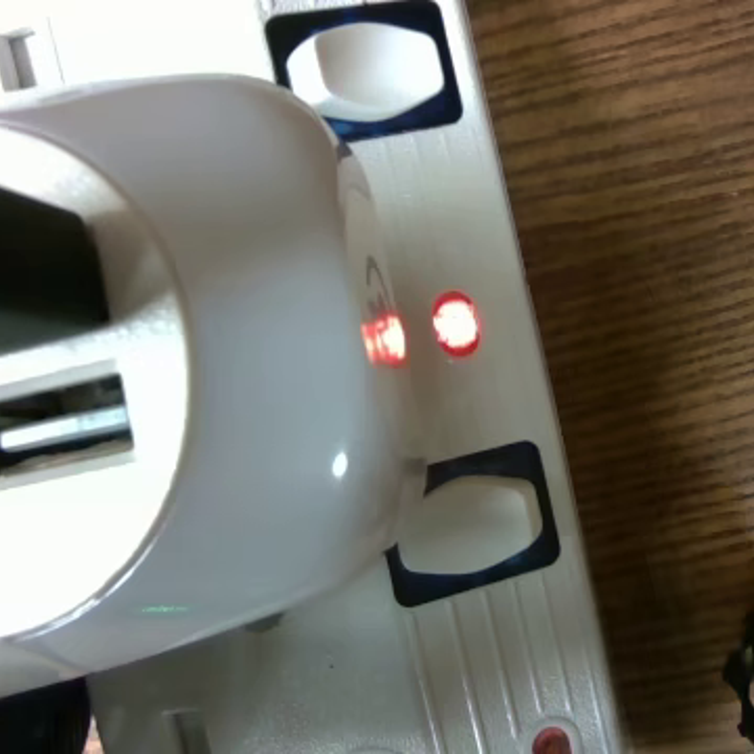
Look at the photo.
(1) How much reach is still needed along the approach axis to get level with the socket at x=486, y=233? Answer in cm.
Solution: 0.9
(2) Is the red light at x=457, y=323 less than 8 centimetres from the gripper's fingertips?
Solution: yes
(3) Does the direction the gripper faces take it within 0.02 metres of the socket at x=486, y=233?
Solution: no
